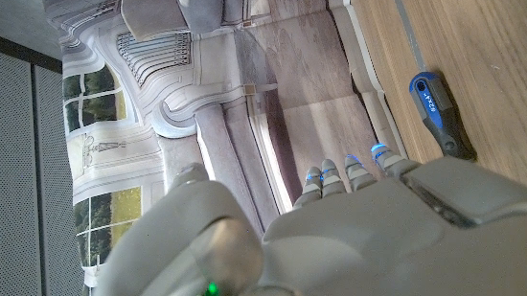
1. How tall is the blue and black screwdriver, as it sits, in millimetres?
32
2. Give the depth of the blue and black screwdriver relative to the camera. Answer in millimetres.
242
